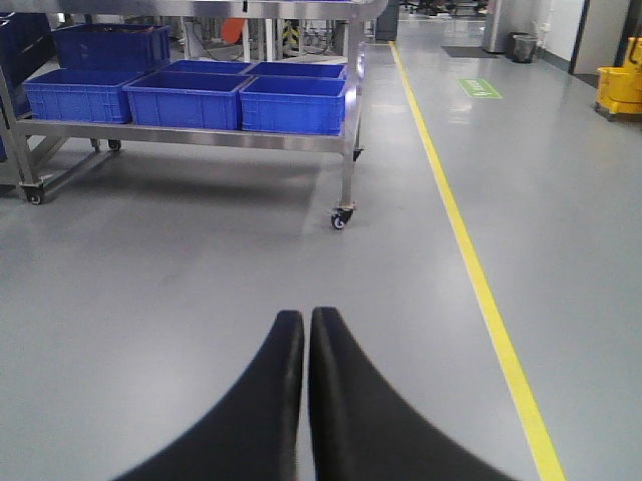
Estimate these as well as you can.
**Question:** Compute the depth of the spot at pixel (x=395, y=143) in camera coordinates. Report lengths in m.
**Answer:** around 3.045 metres

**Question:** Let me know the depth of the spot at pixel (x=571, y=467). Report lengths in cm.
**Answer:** around 112.4 centimetres

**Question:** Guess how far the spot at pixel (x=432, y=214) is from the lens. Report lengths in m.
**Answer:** around 2.216 metres

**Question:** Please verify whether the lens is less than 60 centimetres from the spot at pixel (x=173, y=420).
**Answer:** nope

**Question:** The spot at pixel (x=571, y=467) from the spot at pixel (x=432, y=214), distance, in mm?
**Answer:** around 1237 millimetres

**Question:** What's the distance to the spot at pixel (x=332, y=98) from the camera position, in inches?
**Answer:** around 75.4 inches

